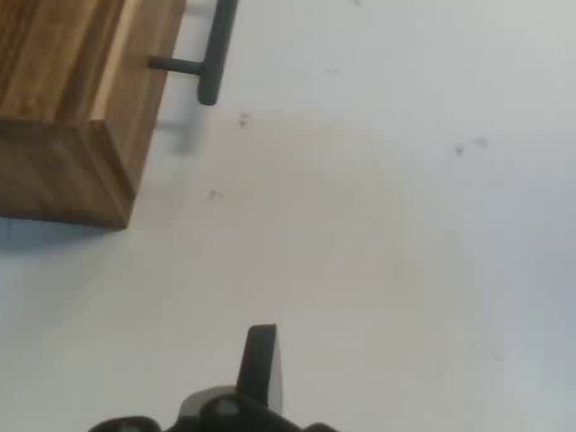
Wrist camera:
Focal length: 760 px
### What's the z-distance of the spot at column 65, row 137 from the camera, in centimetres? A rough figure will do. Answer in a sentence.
Looking through the camera, the spot at column 65, row 137 is about 48 centimetres away.

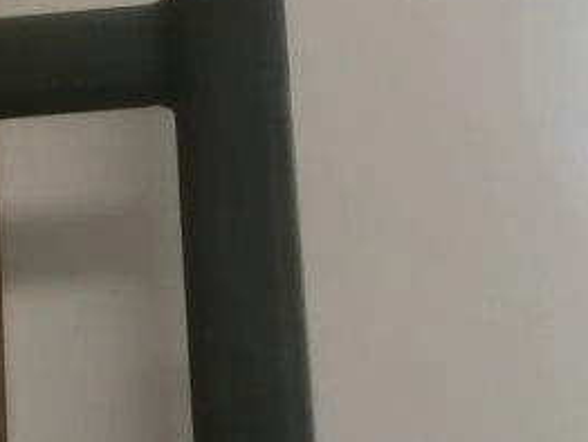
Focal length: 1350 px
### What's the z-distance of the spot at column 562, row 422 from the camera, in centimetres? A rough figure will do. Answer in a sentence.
Looking through the camera, the spot at column 562, row 422 is about 23 centimetres away.

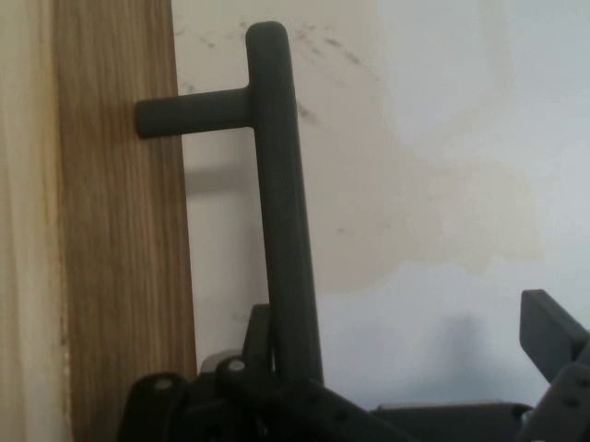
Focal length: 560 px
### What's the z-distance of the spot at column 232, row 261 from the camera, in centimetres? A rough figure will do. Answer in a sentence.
Looking through the camera, the spot at column 232, row 261 is about 25 centimetres away.

